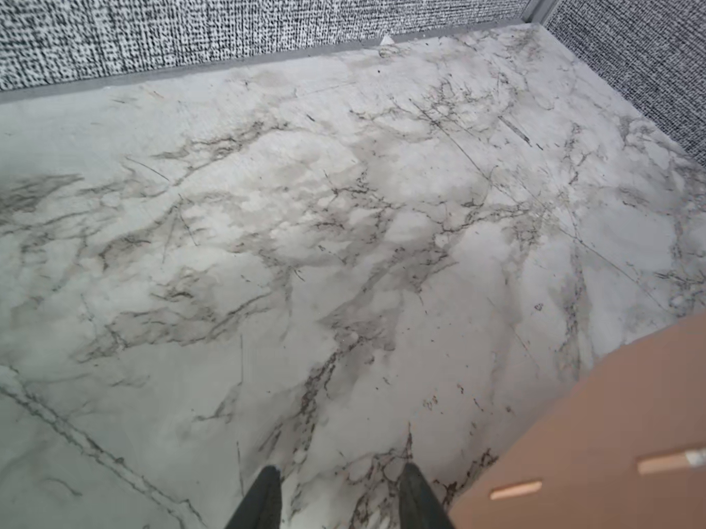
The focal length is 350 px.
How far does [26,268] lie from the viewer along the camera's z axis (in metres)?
0.159

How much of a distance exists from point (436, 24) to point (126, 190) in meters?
0.455

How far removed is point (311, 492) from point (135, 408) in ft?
0.280

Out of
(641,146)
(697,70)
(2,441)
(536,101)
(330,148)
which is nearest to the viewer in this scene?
(2,441)

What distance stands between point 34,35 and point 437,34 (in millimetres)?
411

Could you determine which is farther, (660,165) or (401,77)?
(660,165)

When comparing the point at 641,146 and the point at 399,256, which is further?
the point at 641,146

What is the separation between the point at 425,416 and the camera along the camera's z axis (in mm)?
187

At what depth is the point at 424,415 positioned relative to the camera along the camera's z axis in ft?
0.615

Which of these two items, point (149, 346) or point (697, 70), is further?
point (697, 70)

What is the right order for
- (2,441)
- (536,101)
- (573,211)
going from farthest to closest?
(536,101) → (573,211) → (2,441)

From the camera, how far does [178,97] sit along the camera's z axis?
0.248 meters

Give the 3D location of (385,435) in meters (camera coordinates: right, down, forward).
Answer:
(0.017, 0.083, 0.175)

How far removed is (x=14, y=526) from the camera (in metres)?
0.114

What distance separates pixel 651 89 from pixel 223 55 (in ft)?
2.073

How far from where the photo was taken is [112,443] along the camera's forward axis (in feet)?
0.445

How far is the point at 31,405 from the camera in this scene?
13.3 centimetres

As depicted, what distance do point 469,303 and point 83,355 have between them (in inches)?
8.67

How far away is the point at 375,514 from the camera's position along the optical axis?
0.508 feet

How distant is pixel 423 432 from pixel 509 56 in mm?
474

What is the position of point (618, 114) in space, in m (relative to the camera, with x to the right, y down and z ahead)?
(0.356, -0.188, 0.496)

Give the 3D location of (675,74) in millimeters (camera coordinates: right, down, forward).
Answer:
(471, -259, 546)

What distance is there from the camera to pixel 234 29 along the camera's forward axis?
307mm
